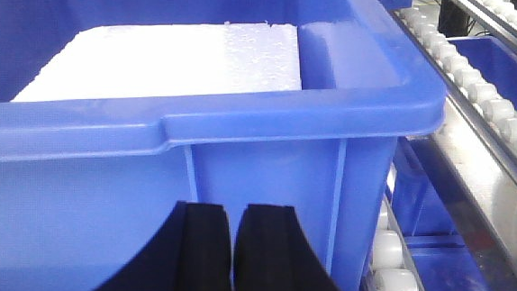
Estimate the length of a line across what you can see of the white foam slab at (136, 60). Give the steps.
Actual size ≈ 25.4 cm
Edge pixels: (45, 64), (298, 54)
Size in pixels = √((298 − 45)² + (64 − 54)²) = 253 px
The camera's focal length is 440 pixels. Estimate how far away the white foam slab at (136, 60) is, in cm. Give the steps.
Distance = focal length × actual size ÷ size in pixels = 440 × 25.4 ÷ 253 = 44.2 cm
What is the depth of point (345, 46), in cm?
26.7
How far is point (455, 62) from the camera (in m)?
0.57
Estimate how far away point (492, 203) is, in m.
0.33
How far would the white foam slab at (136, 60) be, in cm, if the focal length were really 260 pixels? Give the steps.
Distance = focal length × actual size ÷ size in pixels = 260 × 25.4 ÷ 253 = 26.1 cm
